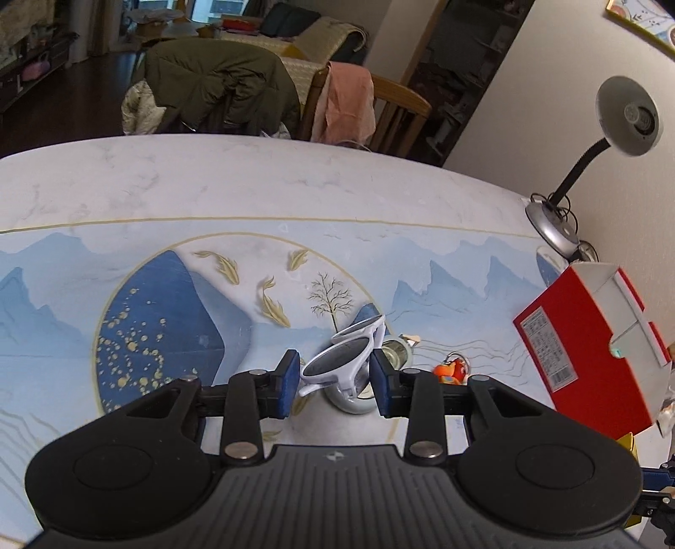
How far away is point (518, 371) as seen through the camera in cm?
30.8

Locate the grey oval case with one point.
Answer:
(352, 401)

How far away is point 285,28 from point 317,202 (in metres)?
3.154

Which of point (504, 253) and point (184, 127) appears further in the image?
point (184, 127)

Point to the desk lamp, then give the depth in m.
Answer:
[578,169], 0.533 m

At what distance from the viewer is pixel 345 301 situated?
29.4 centimetres

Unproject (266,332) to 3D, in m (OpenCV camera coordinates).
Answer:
(-0.054, 0.041, 0.248)

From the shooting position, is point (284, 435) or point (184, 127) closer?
point (284, 435)

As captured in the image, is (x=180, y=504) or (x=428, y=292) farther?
(x=428, y=292)

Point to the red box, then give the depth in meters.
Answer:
(590,358), 0.253 meters

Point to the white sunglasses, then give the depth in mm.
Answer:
(347, 358), 152 mm

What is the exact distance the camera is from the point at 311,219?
1.158 feet

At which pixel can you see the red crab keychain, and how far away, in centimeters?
[450,371], 25.9 centimeters

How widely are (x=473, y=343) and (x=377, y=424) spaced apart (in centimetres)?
15.1

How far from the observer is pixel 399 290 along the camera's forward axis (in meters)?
0.326

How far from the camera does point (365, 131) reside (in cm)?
105.5

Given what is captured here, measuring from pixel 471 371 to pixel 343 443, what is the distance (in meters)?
0.155

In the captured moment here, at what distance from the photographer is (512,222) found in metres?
0.564

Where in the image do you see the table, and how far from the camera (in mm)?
(253, 194), 349 mm

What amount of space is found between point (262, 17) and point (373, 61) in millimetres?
2876

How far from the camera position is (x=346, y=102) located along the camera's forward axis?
0.931 meters

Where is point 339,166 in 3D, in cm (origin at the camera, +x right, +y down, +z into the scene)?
(0.8, -17.3, 45.2)

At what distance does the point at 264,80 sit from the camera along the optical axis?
0.872 metres
